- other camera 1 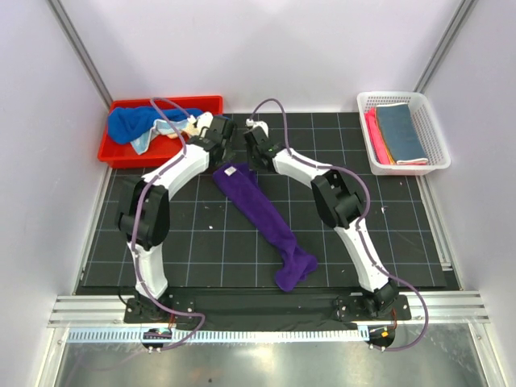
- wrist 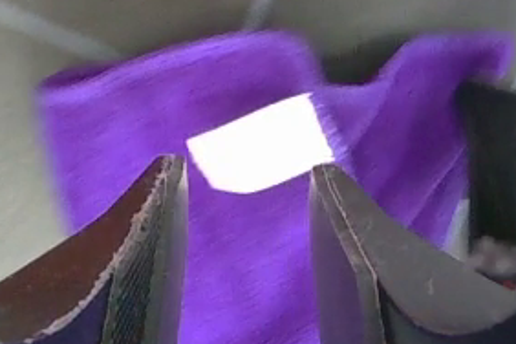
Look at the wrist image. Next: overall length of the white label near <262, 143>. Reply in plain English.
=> It measures roughly 4.0 centimeters.
